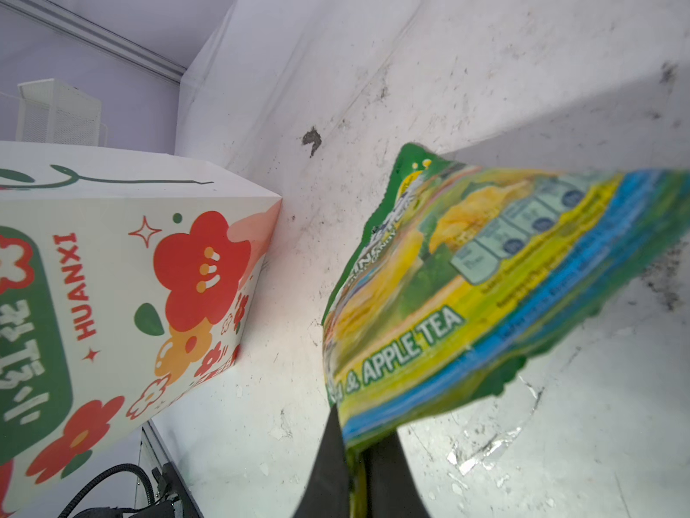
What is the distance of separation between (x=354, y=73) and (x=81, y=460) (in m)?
0.327

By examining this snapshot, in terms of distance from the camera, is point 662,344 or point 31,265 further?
point 31,265

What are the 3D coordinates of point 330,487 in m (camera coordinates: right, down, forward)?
(-0.003, 0.045, 0.063)

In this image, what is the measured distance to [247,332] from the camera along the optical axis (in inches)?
13.81

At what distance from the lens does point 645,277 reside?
0.359ft

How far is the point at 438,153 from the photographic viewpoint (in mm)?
179

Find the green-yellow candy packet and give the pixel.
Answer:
(477,287)

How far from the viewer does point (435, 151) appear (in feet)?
0.593

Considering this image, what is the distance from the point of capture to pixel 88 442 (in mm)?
199

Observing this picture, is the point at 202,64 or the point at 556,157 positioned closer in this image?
the point at 556,157

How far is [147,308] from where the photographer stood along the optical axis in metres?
0.204

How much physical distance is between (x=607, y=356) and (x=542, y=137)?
9.7 centimetres

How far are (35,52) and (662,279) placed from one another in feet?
2.972

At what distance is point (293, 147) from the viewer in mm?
303

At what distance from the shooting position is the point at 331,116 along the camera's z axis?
0.260m

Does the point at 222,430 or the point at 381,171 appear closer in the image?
the point at 381,171

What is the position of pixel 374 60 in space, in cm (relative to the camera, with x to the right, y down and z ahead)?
(2.4, -14.8, 22.6)

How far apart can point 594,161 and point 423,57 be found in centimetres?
12.6

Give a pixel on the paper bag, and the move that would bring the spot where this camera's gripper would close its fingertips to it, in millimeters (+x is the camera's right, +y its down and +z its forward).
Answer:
(96,287), offset (-145, -33, 78)
